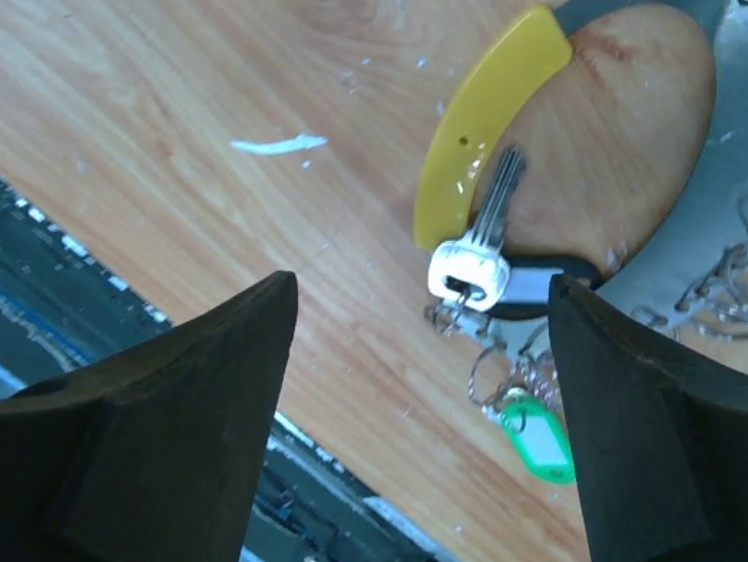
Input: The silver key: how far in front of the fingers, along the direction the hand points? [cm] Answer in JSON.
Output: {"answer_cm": 1.7}
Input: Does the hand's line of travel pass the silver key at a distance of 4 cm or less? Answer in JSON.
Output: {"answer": true}
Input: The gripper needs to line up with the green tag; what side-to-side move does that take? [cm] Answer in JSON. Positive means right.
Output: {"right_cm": 4.0}
